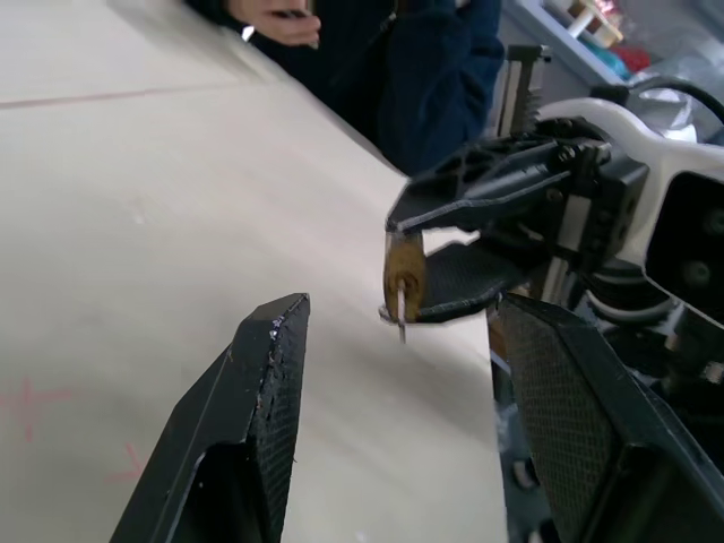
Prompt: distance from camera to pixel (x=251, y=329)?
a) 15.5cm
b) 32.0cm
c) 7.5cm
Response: c) 7.5cm

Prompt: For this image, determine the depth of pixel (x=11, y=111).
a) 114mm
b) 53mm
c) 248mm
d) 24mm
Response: c) 248mm

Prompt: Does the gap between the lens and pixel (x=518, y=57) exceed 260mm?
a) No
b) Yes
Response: a) No

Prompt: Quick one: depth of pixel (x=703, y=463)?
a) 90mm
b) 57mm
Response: b) 57mm

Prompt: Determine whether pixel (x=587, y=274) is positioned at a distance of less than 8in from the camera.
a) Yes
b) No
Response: a) Yes

